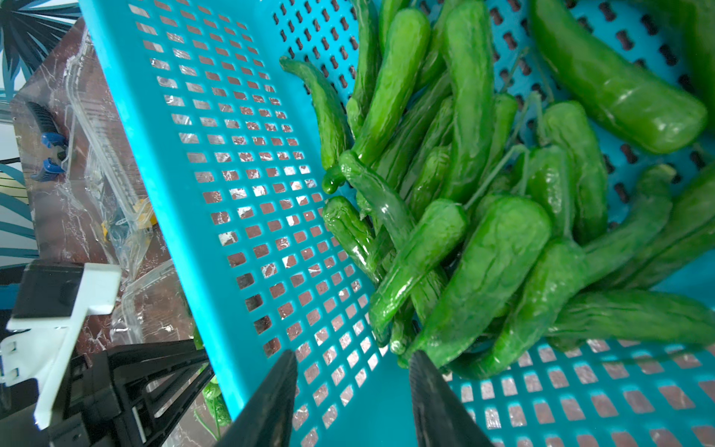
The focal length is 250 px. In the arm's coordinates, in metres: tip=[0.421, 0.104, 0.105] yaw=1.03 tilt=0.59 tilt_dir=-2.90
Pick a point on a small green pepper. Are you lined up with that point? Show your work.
Small green pepper: at (557, 275)
Going straight down, the gripper lands at: (386, 318)
Error right in the picture ≈ 0.068 m
Error up in the picture ≈ 0.032 m
Picture right, in the arm's axes = (cos(yaw), sin(yaw)) = (cos(1.03), sin(1.03)) = (0.515, 0.857)
Picture up, in the arm's axes = (-sin(yaw), cos(yaw)) = (-0.857, 0.515)
Move = error right × picture right + error up × picture up = 0.068 × (0.515, 0.857) + 0.032 × (-0.857, 0.515) = (0.008, 0.075) m
Goal = tip + move = (0.421, 0.104) + (0.008, 0.075) = (0.429, 0.179) m
Length of the move = √(0.008² + 0.075²) = 0.075 m
Lined up (within 0.02 m)? 0.075 ≥ 0.02, so no
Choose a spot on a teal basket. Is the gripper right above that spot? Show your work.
Teal basket: at (217, 115)
Going straight down, the gripper lands at: (386, 318)
Error right in the picture ≈ -0.097 m
Error up in the picture ≈ 0.103 m
Picture right, in the arm's axes = (cos(yaw), sin(yaw)) = (cos(1.03), sin(1.03)) = (0.515, 0.857)
Picture up, in the arm's axes = (-sin(yaw), cos(yaw)) = (-0.857, 0.515)
Move = error right × picture right + error up × picture up = -0.097 × (0.515, 0.857) + 0.103 × (-0.857, 0.515) = (-0.138, -0.030) m
Goal = tip + move = (0.421, 0.104) + (-0.138, -0.030) = (0.283, 0.074) m
Length of the move = √((-0.138)² + (-0.030)²) = 0.141 m
Lined up (within 0.02 m)? 0.141 ≥ 0.02, so no
